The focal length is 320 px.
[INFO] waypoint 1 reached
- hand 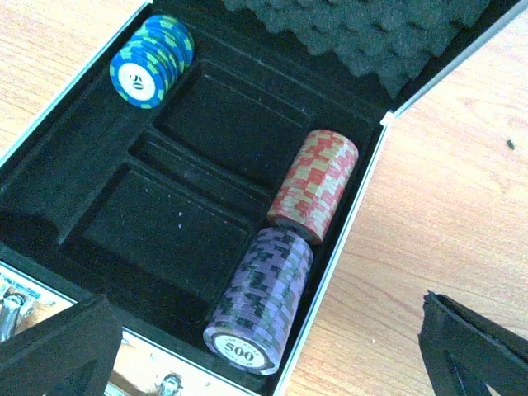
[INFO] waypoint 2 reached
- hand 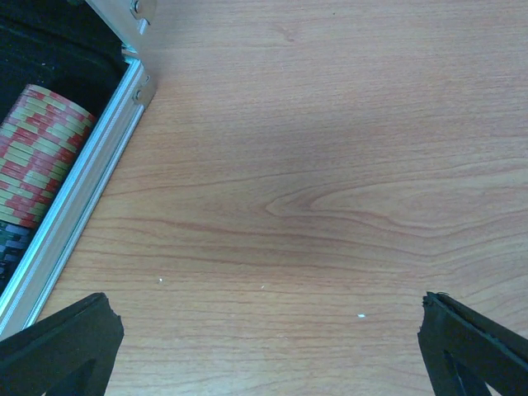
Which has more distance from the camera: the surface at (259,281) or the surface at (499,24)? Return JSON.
{"result": "surface at (499,24)"}
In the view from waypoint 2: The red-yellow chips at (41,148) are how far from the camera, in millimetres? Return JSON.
{"result_mm": 162}
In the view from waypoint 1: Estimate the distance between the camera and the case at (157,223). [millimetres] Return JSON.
{"result_mm": 217}
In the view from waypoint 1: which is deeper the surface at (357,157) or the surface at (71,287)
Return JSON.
{"result": "surface at (357,157)"}
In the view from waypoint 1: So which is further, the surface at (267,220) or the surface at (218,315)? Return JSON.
{"result": "surface at (267,220)"}
